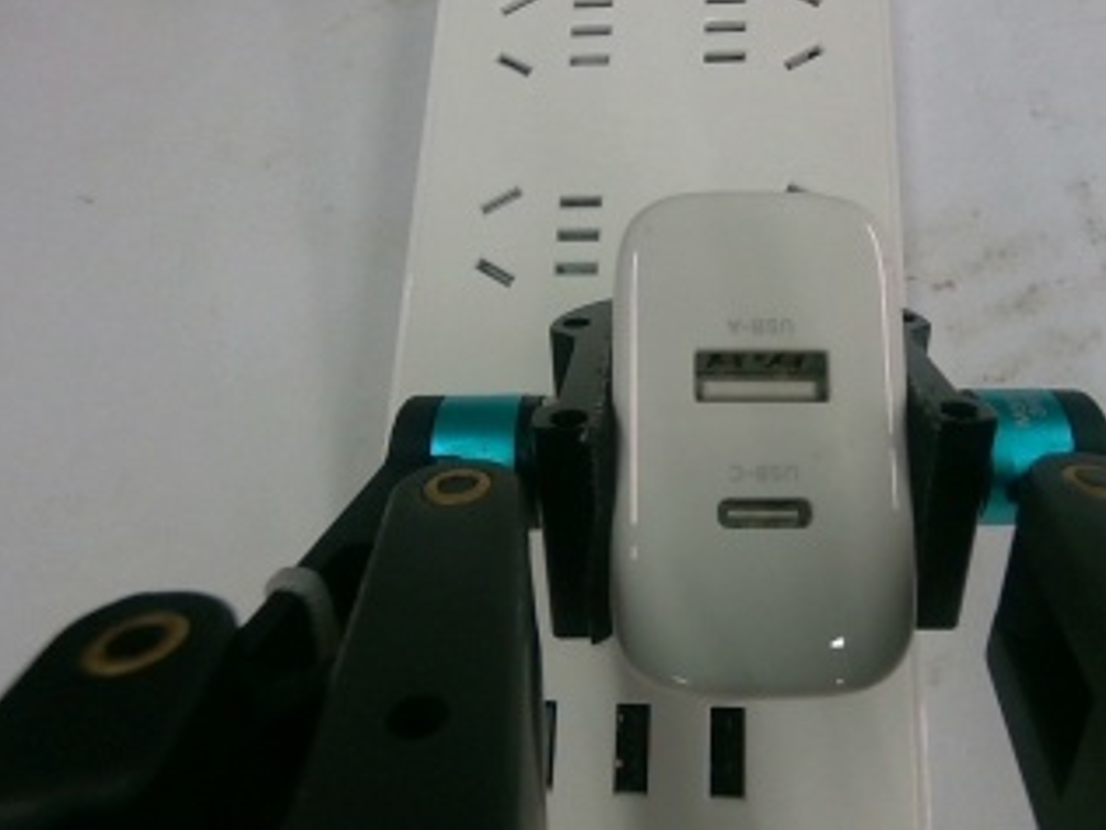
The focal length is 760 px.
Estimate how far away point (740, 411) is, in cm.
8.7
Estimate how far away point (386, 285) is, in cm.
16.6
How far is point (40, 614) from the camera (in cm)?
15.3
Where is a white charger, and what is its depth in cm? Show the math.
Pixel: (761, 534)
Endpoints: (763, 194), (763, 695)
Size in the image = 695 - 194 = 501 px
Actual size ≈ 5.9 cm
Distance from the camera = focal length · actual size / size in the image = 760 · 5.9 / 501 = 9.0 cm
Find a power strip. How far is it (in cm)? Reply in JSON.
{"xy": [624, 99], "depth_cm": 13.9}
